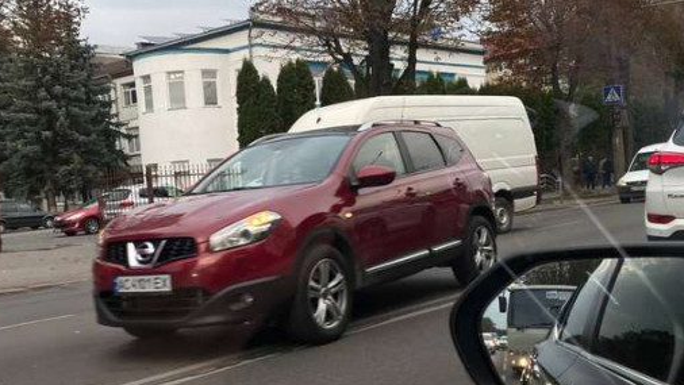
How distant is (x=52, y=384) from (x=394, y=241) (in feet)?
9.90

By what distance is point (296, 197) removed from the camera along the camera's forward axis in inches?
241

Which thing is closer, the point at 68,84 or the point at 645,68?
the point at 645,68

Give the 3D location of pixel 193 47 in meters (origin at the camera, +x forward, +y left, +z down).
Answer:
(40.72, 7.48, -7.31)

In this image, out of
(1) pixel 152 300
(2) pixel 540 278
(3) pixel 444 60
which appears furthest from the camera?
(3) pixel 444 60

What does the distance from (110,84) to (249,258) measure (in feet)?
143

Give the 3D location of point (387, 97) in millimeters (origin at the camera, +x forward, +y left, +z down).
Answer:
(15240, -847, -1777)

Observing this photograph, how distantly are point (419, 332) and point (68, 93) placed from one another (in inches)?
1505

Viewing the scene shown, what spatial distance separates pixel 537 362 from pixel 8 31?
15253mm

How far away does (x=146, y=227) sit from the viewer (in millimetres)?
5888

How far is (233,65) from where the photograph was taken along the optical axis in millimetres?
41024

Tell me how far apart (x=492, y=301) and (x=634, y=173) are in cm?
1684

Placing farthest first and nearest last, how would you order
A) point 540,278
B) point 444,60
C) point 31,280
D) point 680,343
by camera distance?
1. point 444,60
2. point 31,280
3. point 540,278
4. point 680,343

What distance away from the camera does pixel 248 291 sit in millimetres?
5614

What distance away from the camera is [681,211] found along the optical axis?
243 inches

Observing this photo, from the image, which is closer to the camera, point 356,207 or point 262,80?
point 356,207

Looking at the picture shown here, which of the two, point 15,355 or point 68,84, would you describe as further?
point 68,84

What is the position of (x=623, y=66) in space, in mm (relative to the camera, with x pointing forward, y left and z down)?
(18110, -6227, -2780)

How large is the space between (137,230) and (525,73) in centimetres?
2651

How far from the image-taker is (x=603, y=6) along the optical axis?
933 inches

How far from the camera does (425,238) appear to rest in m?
7.46

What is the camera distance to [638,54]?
16.6 m

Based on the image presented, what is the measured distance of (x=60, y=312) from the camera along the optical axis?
9269mm
